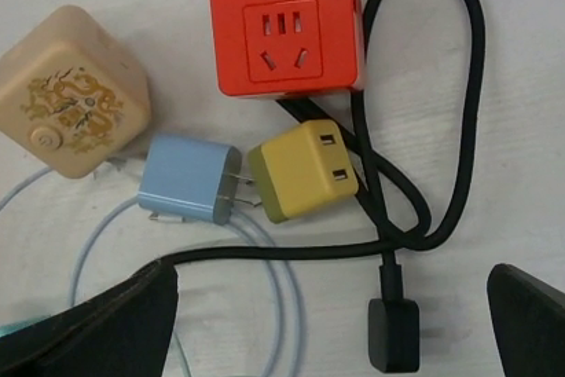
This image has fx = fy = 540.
1. Should the beige cube plug be moved right or left so that it lands in the horizontal middle of the photo?
right
2. Given a maximum jaw aperture of 130 mm, is the beige cube plug too wide to be grasped between the jaws? Reply YES or NO.
NO
